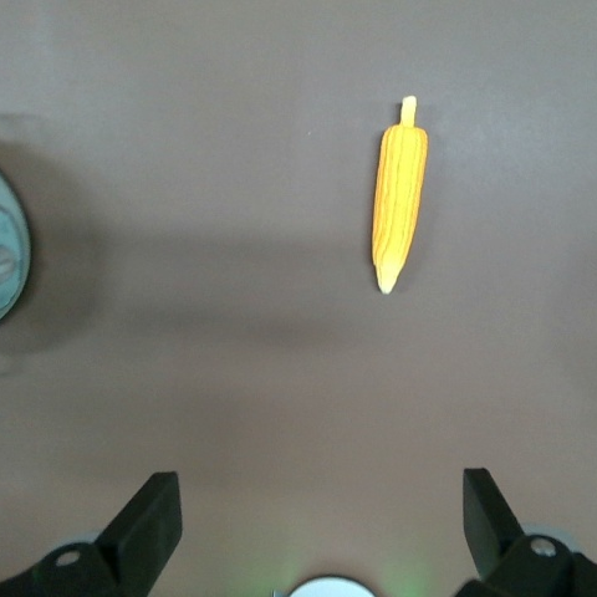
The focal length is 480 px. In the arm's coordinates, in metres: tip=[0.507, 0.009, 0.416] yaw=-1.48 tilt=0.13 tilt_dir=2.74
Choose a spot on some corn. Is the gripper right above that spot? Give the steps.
Corn: at (403, 152)
Going straight down, the gripper lands at: (364, 269)
Offset right in the image ≈ 0.043 m
Offset up in the image ≈ 0.129 m
Image right, in the arm's axes = (cos(yaw), sin(yaw)) = (cos(-1.48), sin(-1.48)) = (0.091, -0.996)
Image up, in the arm's axes = (-sin(yaw), cos(yaw)) = (0.996, 0.091)
Move = offset right × image right + offset up × image up = 0.043 × (0.091, -0.996) + 0.129 × (0.996, 0.091) = (0.132, -0.031) m
Target = tip + move = (0.507, 0.009) + (0.132, -0.031) = (0.639, -0.022) m
Distance to move = √(0.132² + (-0.031)²) = 0.136 m
Lined up (within 0.02 m)? 0.136 ≥ 0.02, so no
